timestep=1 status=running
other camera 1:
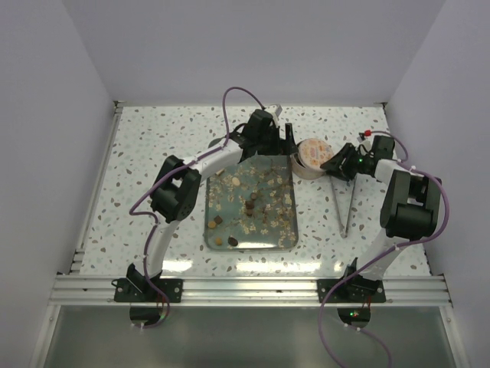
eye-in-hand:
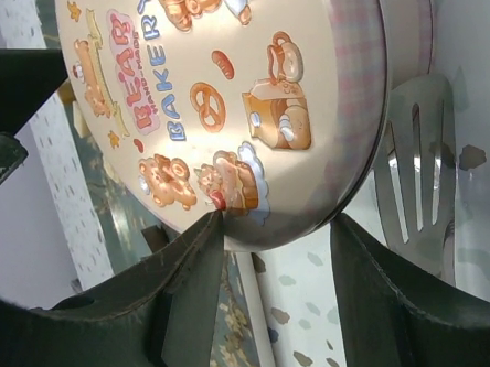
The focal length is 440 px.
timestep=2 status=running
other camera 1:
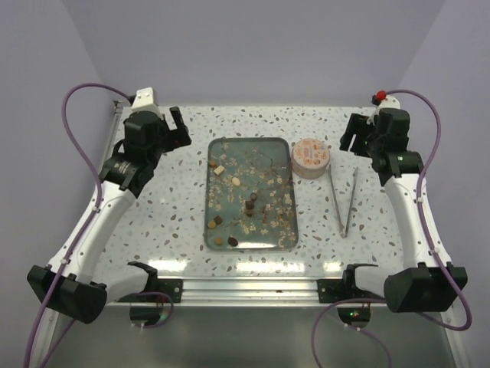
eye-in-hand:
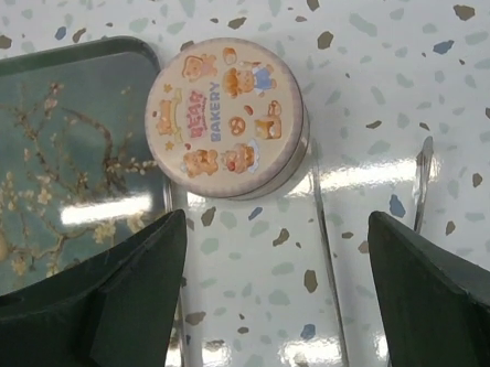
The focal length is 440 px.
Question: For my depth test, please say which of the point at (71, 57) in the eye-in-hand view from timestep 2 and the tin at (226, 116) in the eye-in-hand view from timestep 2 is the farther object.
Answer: the point at (71, 57) in the eye-in-hand view from timestep 2

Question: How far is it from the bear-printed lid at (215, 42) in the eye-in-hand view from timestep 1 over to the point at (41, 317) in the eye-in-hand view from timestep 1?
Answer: 9.4 cm

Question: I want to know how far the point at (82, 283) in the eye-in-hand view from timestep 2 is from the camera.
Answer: 8.8 cm

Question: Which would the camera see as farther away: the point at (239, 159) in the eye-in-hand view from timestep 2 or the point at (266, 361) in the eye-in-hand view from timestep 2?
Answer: the point at (266, 361) in the eye-in-hand view from timestep 2

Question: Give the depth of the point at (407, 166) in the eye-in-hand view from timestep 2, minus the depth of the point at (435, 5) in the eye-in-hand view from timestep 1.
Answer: 24.7 cm

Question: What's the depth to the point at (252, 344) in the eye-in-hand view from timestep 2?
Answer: 40.3 cm

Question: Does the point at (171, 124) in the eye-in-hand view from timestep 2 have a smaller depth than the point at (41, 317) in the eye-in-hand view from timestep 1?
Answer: no

